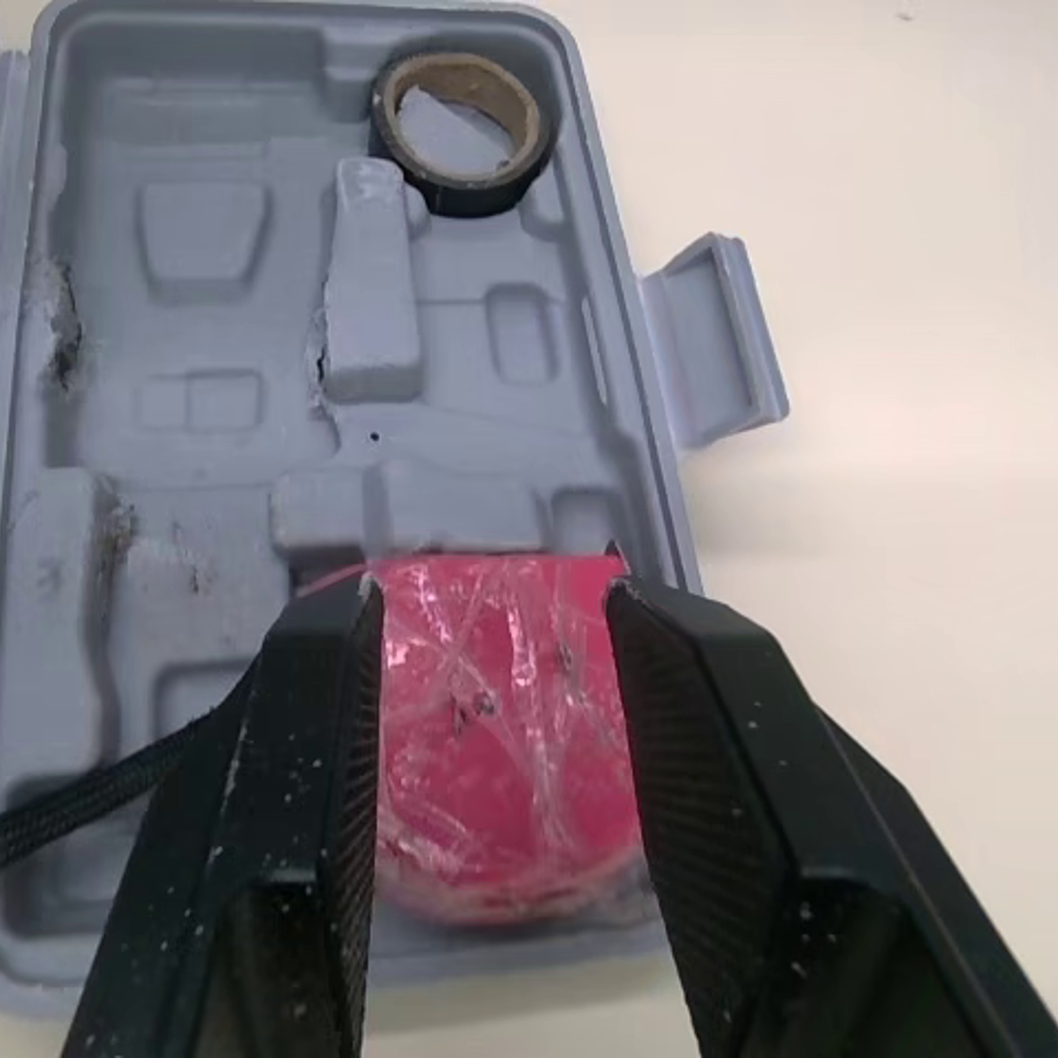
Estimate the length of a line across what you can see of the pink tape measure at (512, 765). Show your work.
True size ≈ 5.7 cm
Edges: (507, 556), (516, 922)
Apparent size = √((516 − 507)² + (922 − 556)²) = 366 px
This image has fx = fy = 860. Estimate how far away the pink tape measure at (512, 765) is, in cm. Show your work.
Depth = focal length × true size / apparent size = 860 × 5.7 / 366 = 13.4 cm
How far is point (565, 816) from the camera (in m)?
0.129
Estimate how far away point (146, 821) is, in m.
0.062
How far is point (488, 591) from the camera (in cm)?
14.3
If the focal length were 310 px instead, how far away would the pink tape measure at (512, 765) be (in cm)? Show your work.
Depth = focal length × true size / apparent size = 310 × 5.7 / 366 = 4.8 cm
